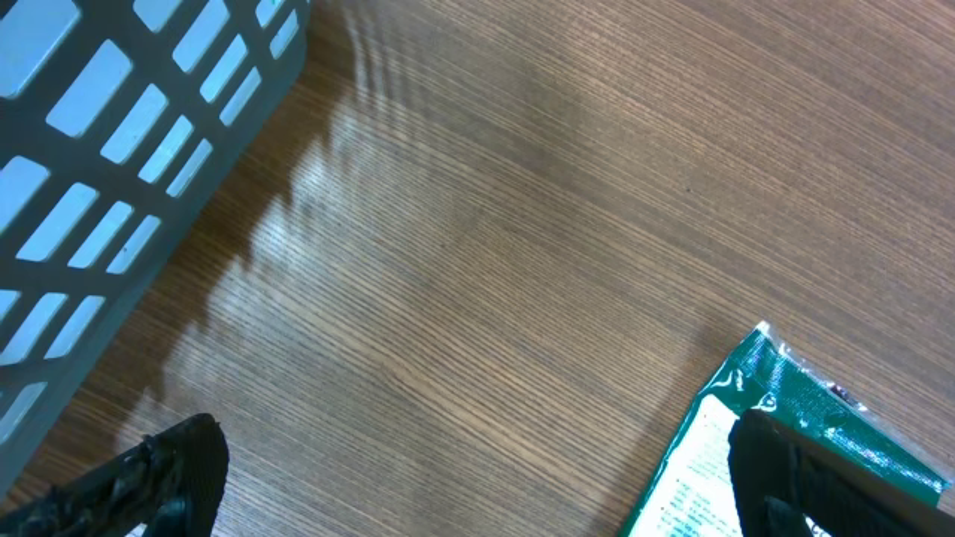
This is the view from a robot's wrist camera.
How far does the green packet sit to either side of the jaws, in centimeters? right 15
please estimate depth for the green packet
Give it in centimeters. 25
